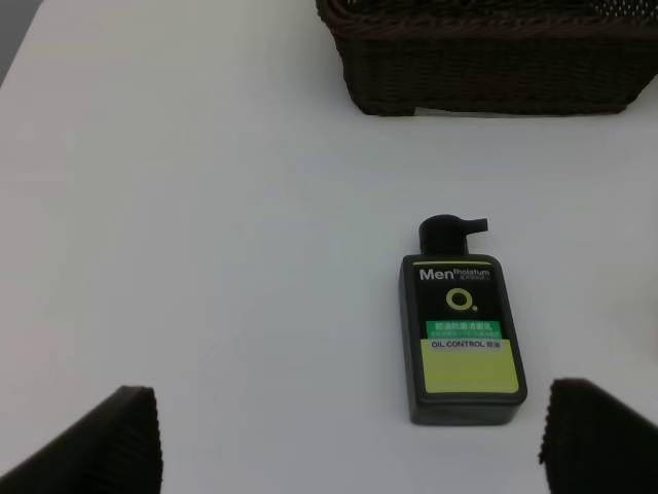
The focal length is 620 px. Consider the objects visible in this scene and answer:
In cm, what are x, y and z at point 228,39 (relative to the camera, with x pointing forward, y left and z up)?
(60.3, 10.2, 20.3)

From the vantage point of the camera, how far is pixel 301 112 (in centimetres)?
54.5

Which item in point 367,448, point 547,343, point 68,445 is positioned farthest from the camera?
point 547,343

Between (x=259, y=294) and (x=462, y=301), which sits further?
(x=259, y=294)

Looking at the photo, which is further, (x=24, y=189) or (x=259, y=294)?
(x=24, y=189)

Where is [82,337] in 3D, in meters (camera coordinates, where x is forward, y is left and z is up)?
(0.420, 0.168, -0.057)

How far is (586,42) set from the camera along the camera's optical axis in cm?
45.9

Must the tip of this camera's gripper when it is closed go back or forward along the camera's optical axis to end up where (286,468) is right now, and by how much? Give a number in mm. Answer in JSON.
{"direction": "forward", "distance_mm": 246}

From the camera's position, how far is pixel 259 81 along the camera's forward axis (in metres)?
0.568

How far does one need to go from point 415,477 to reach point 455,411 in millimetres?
46

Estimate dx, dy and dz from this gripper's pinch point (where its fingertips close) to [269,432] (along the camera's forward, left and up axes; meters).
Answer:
(0.258, 0.043, -0.081)

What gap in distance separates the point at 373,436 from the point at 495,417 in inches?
2.88

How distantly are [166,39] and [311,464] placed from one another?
428 millimetres

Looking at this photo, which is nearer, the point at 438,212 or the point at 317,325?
the point at 317,325

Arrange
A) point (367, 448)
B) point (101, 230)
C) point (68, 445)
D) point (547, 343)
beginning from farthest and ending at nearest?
point (101, 230) → point (547, 343) → point (367, 448) → point (68, 445)

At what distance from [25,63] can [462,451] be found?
1.674 feet

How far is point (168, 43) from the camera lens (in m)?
0.599

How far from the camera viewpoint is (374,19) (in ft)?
1.460

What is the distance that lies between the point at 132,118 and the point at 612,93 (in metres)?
0.400

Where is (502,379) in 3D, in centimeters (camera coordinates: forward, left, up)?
(36.3, -9.7, -7.4)

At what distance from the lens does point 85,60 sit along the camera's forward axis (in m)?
0.584

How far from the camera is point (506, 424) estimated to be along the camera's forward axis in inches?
15.14

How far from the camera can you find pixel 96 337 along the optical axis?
42.0 centimetres

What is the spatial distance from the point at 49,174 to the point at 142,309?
157 mm

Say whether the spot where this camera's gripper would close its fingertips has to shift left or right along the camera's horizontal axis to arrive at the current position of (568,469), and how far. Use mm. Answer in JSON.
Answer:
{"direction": "right", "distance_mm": 38}

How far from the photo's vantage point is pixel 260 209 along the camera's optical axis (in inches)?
19.03

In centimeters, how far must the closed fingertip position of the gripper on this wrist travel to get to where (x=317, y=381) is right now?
28.3
